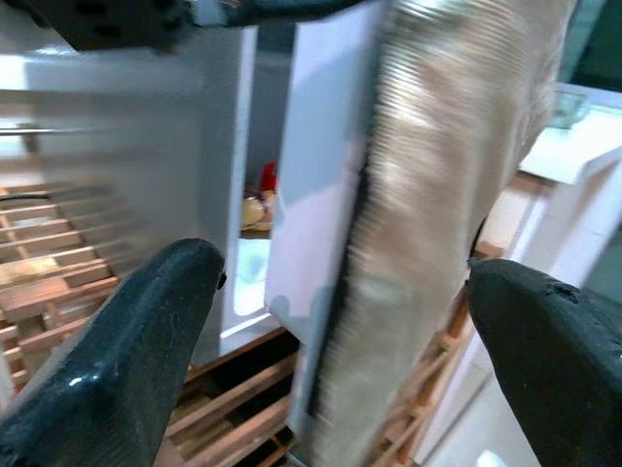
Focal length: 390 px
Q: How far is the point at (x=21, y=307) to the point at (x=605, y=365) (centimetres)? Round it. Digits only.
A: 42
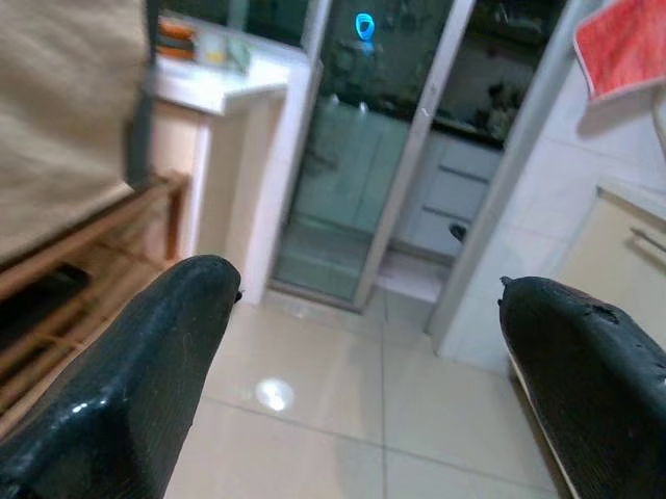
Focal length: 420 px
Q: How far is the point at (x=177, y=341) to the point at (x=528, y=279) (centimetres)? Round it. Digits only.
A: 7
